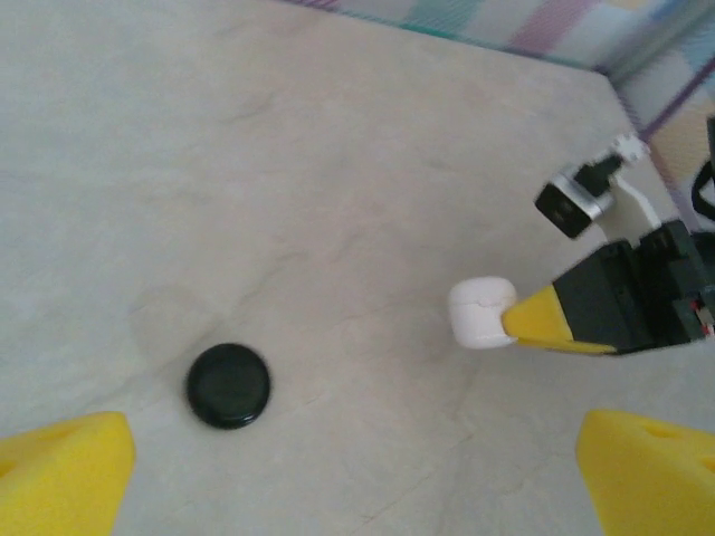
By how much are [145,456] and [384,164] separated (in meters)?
0.289

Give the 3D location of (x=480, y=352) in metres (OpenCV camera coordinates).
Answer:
(0.106, 0.068, 0.357)

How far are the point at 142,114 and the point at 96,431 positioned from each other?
289mm

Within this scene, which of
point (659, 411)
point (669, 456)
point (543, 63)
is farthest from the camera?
point (543, 63)

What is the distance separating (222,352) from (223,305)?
3.9 cm

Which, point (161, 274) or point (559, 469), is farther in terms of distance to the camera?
point (559, 469)

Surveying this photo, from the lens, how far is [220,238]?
299 mm

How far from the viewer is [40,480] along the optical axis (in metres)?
0.065

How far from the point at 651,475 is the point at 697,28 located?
2.658ft

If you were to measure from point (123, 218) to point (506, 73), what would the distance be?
492 mm

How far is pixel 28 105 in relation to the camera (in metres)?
0.278

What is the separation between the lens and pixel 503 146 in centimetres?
48.7

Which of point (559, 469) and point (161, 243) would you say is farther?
point (559, 469)

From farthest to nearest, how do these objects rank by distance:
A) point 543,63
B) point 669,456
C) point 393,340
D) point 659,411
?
point 543,63 > point 659,411 > point 393,340 > point 669,456

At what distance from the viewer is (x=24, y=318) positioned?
0.232 meters

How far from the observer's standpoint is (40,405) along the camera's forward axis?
221mm

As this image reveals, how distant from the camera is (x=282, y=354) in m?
0.286

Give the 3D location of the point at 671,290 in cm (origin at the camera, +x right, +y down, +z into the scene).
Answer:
(17.3, 1.2, 23.4)

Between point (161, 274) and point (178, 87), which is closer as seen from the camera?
point (161, 274)

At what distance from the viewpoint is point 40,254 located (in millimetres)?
248

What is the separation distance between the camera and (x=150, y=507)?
0.224 meters

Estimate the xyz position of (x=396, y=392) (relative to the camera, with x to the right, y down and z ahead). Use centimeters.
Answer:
(3.2, 8.7, 31.1)

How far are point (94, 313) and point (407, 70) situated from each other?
0.382 metres
